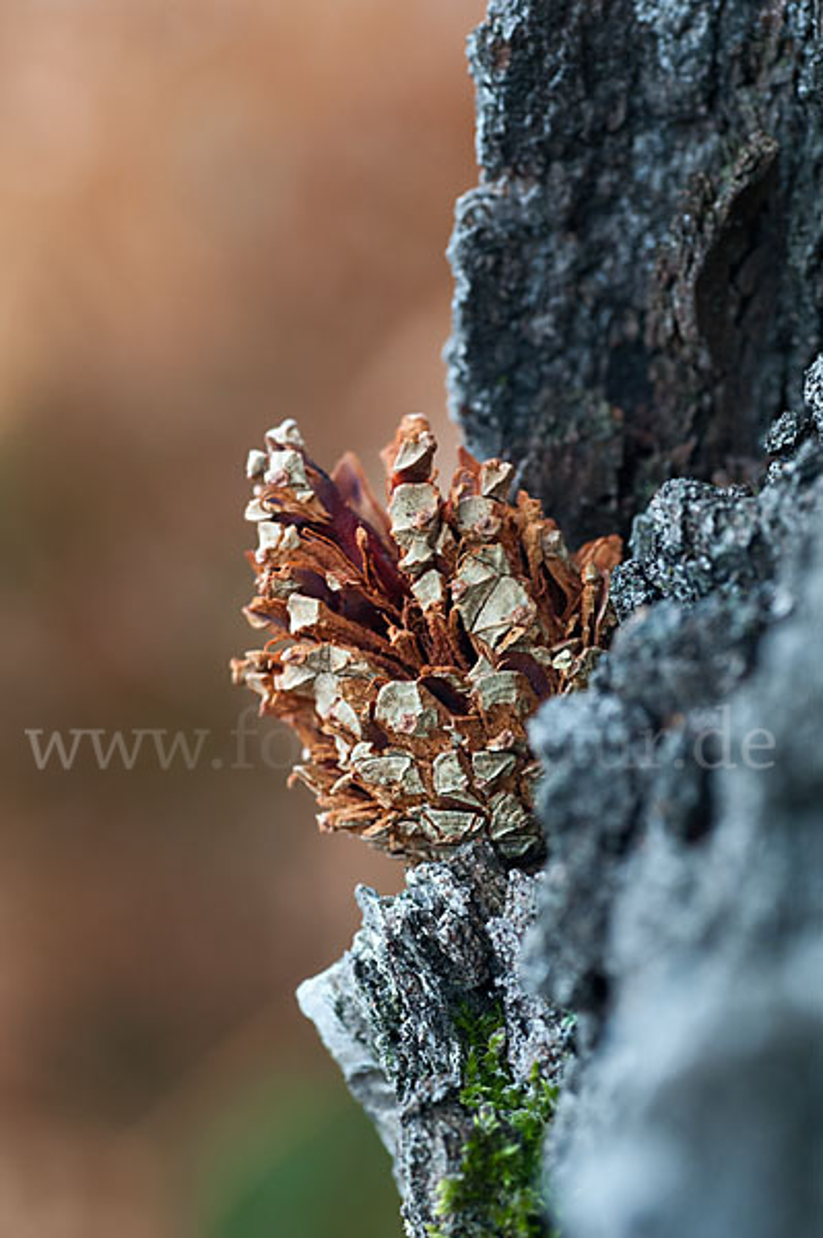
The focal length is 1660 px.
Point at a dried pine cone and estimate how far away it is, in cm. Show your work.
Pixel: (415, 640)
Endpoints: (291, 421), (502, 855)
Size in the image = sqrt((502 - 291)^2 + (855 - 421)^2) = 483 px
Actual size ≈ 4.8 cm
Depth = focal length * actual size / size in the image = 1660 * 4.8 / 483 = 16.5 cm
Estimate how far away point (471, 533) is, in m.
0.164
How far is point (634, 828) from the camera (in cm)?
12.6
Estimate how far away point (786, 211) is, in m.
0.190
